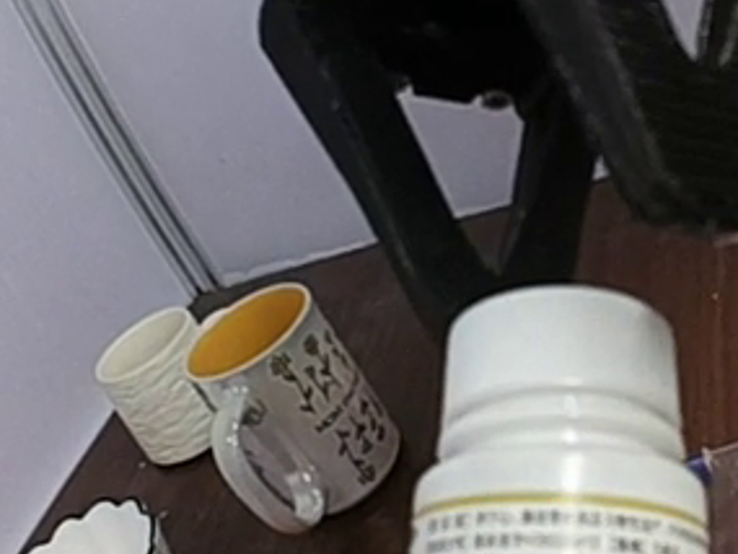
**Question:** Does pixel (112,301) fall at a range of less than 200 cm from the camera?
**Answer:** Yes

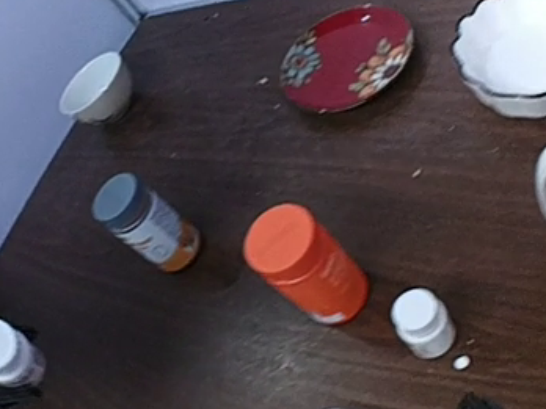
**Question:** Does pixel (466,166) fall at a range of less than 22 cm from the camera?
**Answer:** No

